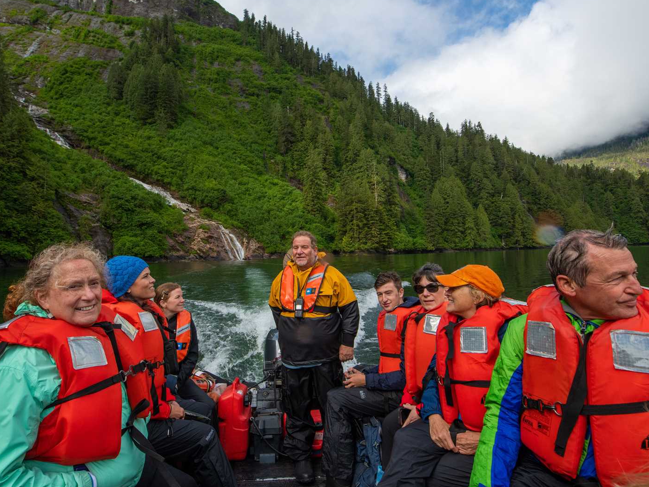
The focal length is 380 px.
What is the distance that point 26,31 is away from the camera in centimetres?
5938

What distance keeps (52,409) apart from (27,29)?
8396cm

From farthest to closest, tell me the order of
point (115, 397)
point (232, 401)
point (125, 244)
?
point (125, 244) > point (232, 401) > point (115, 397)

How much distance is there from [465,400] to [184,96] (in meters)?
66.9

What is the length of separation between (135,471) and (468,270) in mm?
2314

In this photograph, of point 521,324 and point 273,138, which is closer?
point 521,324

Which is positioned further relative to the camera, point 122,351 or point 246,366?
point 246,366

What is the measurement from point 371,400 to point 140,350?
6.58 feet

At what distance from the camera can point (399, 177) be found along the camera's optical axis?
7301 cm

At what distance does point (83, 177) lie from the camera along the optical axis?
113ft

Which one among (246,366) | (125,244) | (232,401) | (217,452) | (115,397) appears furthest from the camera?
(125,244)

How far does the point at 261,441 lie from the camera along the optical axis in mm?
4066

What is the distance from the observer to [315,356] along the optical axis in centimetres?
379

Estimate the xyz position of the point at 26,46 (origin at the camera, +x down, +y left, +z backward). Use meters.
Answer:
(-30.62, 46.37, -56.61)

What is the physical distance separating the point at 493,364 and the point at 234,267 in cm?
2634

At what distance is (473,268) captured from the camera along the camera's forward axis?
275 centimetres

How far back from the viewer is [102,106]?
5084cm

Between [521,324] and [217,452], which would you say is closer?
[521,324]

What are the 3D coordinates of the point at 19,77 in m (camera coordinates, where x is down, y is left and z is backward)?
(-23.42, 43.11, -51.53)

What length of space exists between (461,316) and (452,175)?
78478 millimetres

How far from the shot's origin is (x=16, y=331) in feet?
5.16

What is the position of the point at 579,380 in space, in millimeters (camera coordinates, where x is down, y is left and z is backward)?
(636, -1188, -1870)

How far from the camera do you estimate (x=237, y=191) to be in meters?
46.0
